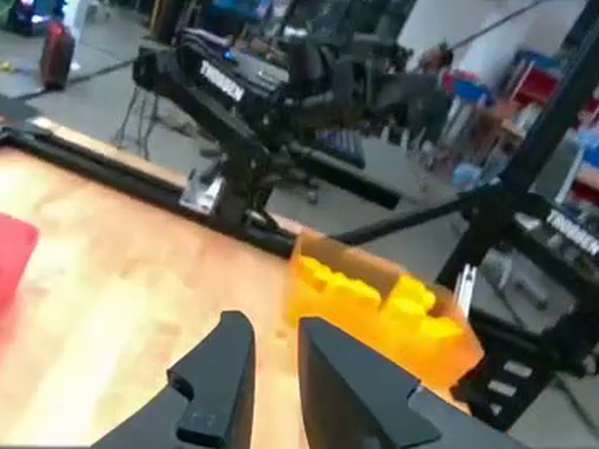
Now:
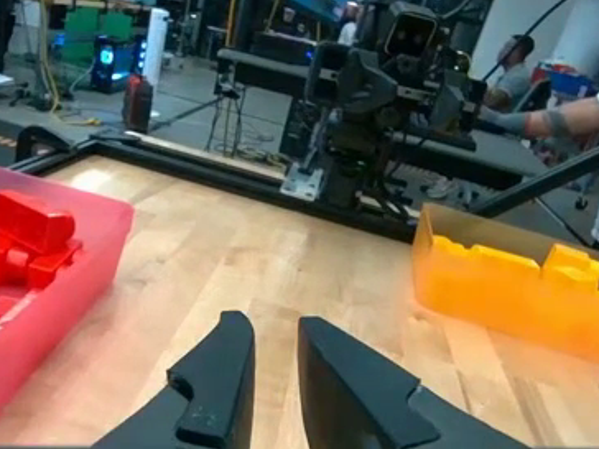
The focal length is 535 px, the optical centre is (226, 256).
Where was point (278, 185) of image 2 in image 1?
[179, 193]
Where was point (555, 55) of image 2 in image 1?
[463, 62]
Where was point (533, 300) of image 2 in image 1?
[371, 327]
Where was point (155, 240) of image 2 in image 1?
[57, 249]
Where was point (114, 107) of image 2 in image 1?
[31, 54]
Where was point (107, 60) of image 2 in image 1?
[28, 0]
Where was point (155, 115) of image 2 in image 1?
[75, 68]
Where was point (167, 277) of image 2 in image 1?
[65, 287]
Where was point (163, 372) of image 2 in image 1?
[54, 383]
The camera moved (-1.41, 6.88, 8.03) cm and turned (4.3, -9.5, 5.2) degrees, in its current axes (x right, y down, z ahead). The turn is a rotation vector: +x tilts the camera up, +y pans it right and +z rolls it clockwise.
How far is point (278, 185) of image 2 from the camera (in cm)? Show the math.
Match in image 1: (179, 193)
Lens distortion: small
Corrected for the turn = (179, 193) rotated by (-4.3, 9.5, -5.2) degrees = (264, 234)
Parallax in y = 234 - 185 = 49 px
Pixels from centre = 234 - 256 = -22 px
Depth = (focal length · move down - pixels from centre · move ahead) / parallax = (535 · 6.88 - (-22) · 8.03) / 49 = (3680.8 - (-176.66)) / 49 = 3857.46 / 49 = 78.7 cm
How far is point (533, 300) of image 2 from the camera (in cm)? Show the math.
Match in image 1: (371, 327)
Lens distortion: small
Corrected for the turn = (371, 327) rotated by (-4.3, 9.5, -5.2) degrees = (483, 355)
Parallax in y = 355 - 300 = 55 px
Pixels from centre = 355 - 256 = 99 px
Depth = (focal length · move down - pixels from centre · move ahead) / parallax = (535 · 6.88 - 99 · 8.03) / 55 = (3680.8 - 794.97) / 55 = 2885.83 / 55 = 52.5 cm
